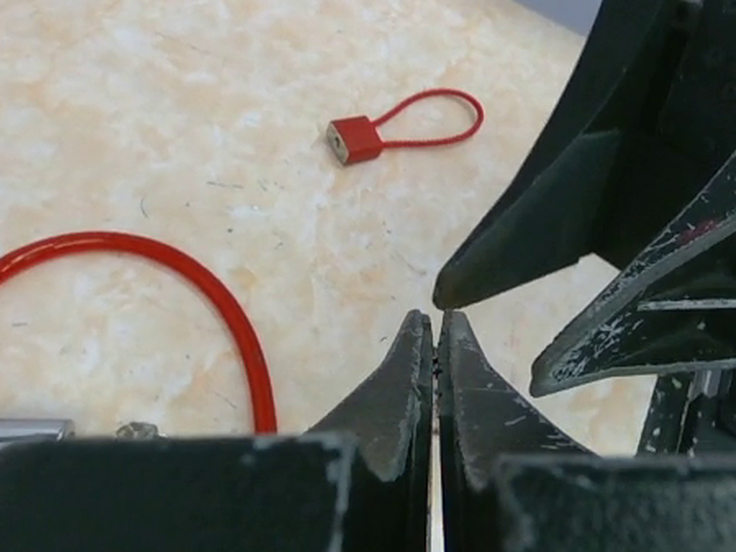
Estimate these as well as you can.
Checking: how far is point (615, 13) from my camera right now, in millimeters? 188
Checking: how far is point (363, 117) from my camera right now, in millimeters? 490
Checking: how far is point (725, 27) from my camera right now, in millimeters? 174
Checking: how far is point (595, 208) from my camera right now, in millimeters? 212
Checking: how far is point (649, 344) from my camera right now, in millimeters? 183
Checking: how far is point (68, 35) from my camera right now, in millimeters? 514
